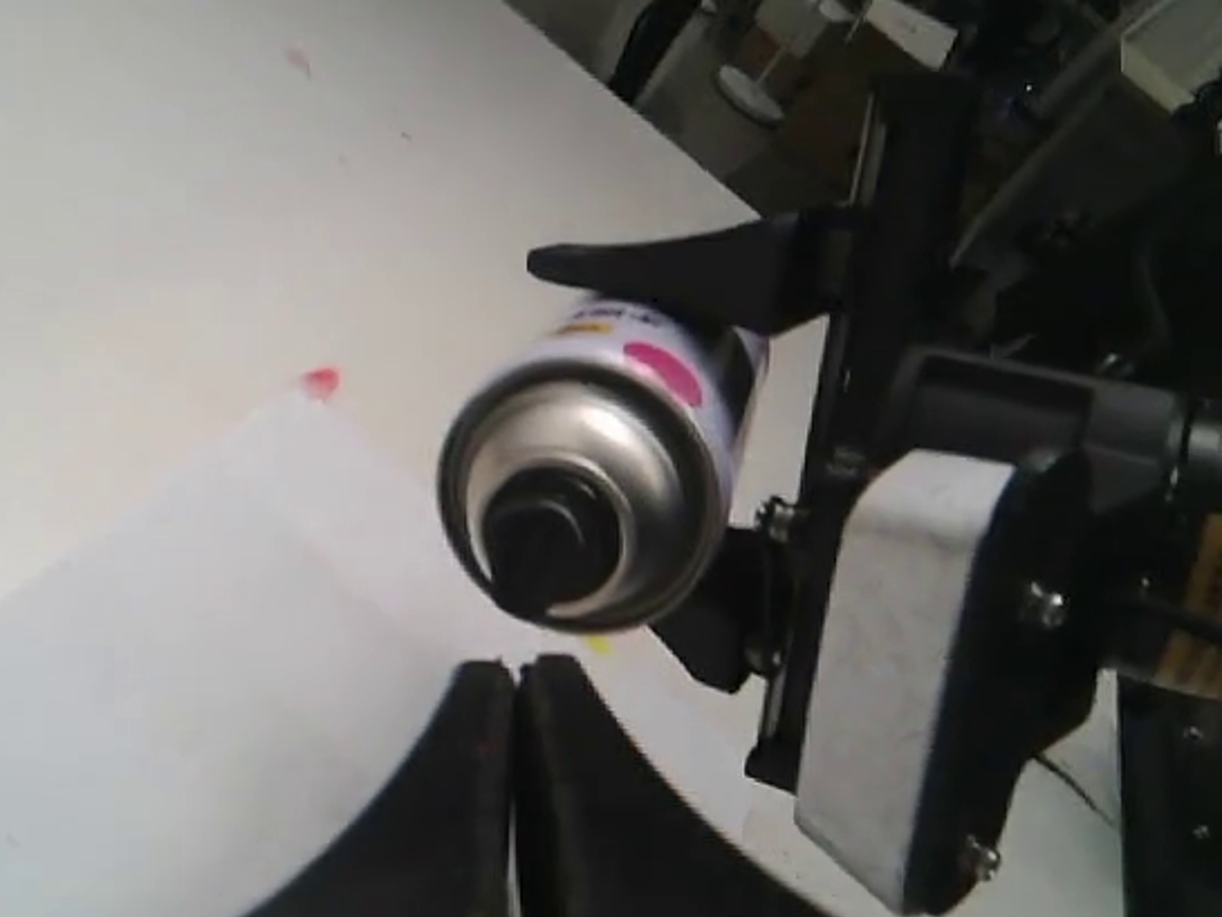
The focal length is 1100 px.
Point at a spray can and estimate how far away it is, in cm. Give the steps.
Pixel: (590, 460)
Opposite edges: (452, 430), (730, 499)
Size in the image = √((730 - 452)² + (499 - 430)²) = 286 px
True size ≈ 5.6 cm
Distance from the camera = focal length · true size / size in the image = 1100 · 5.6 / 286 = 21.5 cm
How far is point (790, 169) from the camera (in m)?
3.625
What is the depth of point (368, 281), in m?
0.518
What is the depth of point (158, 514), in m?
0.363
